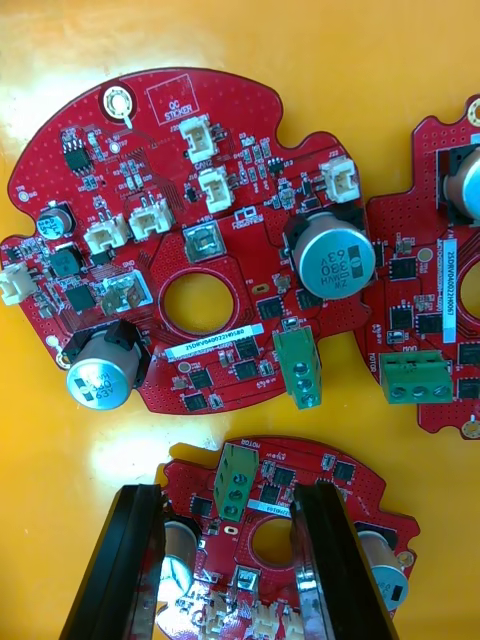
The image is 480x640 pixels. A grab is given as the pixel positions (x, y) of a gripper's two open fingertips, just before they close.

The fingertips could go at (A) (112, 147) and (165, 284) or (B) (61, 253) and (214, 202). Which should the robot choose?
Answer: A

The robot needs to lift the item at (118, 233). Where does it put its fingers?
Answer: [[106, 161], [156, 278]]

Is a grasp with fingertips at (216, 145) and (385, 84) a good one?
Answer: No

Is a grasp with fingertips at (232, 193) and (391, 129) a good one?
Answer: No

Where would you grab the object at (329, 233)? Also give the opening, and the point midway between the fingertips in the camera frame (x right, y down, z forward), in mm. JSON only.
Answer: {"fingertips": [[239, 227], [406, 220]], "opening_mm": 38, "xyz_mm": [21, -20, 90]}

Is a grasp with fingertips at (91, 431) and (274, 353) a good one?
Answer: No

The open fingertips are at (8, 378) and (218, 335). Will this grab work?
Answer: Yes

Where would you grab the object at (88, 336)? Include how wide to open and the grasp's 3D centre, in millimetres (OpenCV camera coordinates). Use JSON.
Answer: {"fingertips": [[42, 368], [170, 317]], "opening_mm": 40, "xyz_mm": [-34, 9, 105]}

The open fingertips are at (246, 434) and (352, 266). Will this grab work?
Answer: No

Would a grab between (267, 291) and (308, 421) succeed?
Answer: Yes

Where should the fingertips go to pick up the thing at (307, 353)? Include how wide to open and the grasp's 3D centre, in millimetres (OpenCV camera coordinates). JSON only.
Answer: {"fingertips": [[239, 394], [364, 325]], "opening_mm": 40, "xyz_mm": [19, 14, 108]}

